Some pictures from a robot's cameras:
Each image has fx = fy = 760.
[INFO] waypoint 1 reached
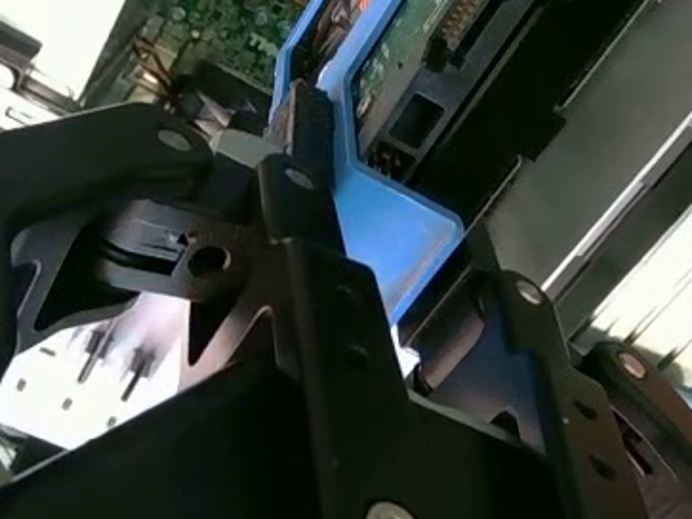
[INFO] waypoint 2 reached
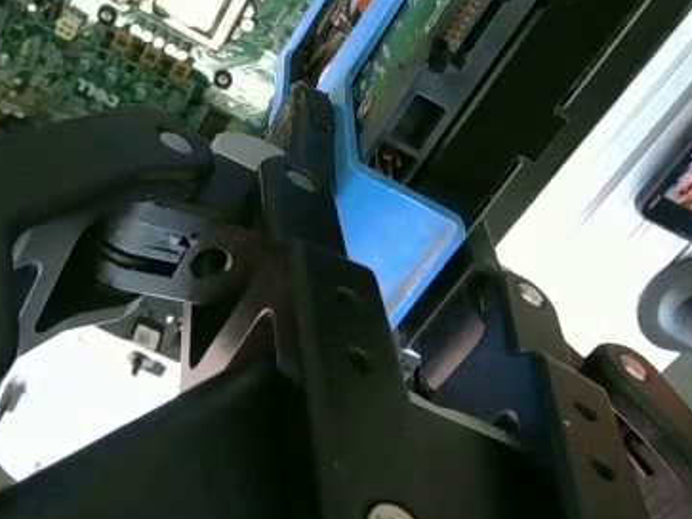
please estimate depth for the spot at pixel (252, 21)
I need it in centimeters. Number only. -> 41.8
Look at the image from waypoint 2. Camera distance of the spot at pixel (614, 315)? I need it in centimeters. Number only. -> 55.5
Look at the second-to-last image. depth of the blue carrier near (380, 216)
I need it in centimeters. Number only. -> 12.8
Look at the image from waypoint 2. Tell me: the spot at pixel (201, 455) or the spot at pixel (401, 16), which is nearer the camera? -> spot at pixel (201, 455)
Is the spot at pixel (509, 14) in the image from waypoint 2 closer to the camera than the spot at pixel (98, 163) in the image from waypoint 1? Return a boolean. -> false
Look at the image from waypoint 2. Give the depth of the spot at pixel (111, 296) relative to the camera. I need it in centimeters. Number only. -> 10.4
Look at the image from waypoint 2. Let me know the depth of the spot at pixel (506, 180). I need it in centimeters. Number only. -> 14.2
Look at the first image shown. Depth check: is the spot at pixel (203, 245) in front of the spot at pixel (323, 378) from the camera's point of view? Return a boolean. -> false
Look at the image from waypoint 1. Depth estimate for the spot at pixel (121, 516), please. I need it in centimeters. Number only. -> 6.2
